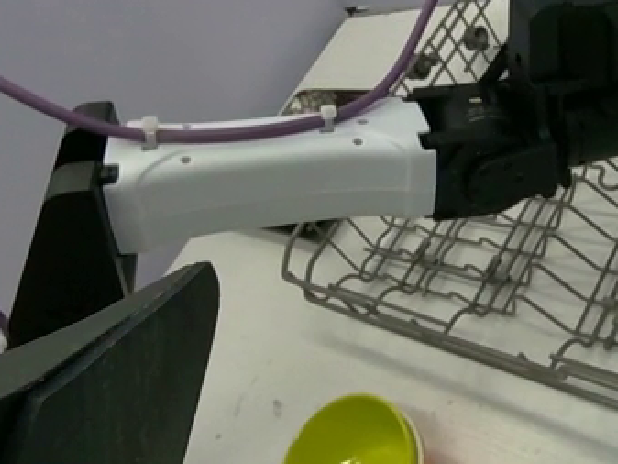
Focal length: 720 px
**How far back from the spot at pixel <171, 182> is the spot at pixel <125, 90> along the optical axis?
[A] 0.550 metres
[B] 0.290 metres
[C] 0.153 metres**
[A] 0.550 metres

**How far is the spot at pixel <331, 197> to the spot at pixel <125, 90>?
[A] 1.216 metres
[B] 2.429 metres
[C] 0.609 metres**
[C] 0.609 metres

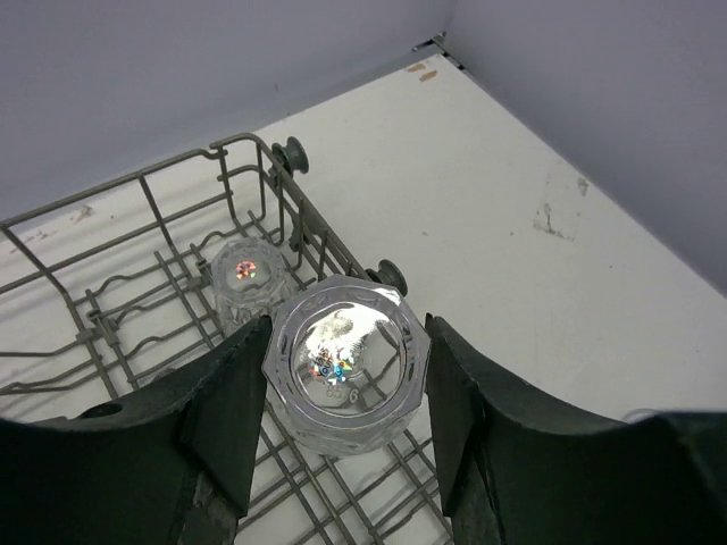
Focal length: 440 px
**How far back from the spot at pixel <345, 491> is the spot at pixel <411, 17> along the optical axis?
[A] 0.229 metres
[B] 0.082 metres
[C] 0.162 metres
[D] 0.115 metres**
[A] 0.229 metres

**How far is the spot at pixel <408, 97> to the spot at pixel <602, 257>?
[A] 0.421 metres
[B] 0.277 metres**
[B] 0.277 metres

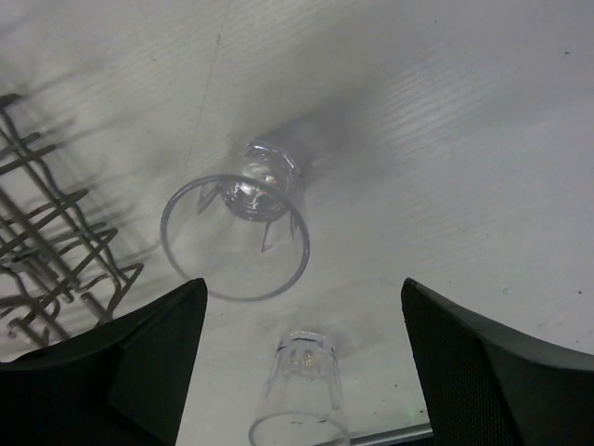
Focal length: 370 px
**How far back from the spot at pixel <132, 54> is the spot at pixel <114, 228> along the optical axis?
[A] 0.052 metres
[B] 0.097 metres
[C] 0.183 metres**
[A] 0.052 metres

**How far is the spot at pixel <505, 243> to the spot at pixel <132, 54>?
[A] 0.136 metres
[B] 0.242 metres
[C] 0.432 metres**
[B] 0.242 metres

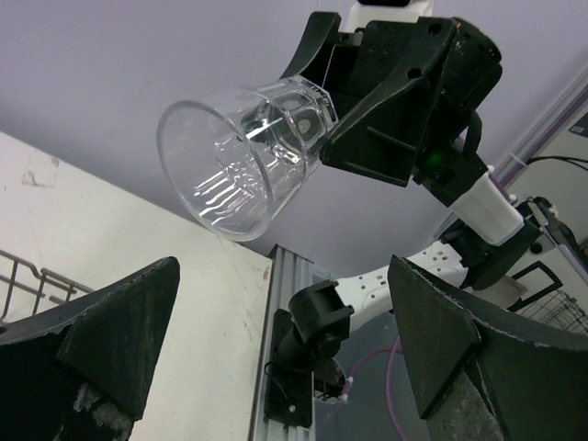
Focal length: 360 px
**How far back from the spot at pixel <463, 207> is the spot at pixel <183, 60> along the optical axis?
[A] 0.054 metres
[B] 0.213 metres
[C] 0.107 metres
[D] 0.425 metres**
[B] 0.213 metres

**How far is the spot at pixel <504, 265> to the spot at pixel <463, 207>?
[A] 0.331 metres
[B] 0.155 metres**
[B] 0.155 metres

